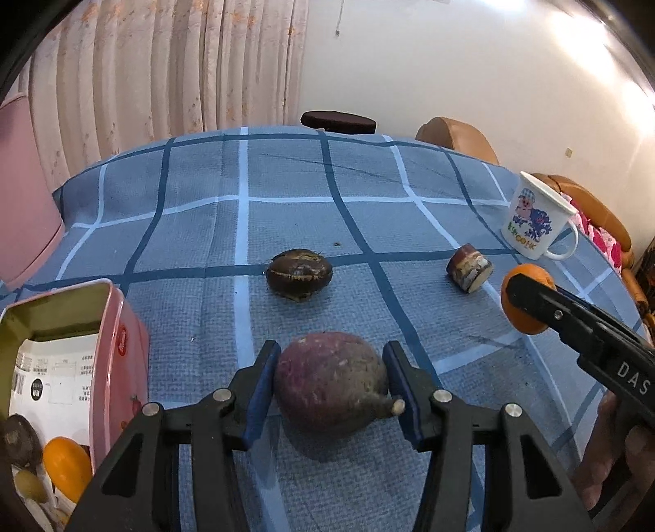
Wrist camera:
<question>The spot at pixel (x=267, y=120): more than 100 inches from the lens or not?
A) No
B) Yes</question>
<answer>A</answer>
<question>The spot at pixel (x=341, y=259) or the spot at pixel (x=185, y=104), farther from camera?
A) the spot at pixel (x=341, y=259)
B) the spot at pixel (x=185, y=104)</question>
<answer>B</answer>
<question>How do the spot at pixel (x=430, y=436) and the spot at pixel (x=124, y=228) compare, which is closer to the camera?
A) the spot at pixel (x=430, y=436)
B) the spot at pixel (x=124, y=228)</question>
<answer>A</answer>
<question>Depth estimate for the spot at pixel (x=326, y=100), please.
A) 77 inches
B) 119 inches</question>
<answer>A</answer>
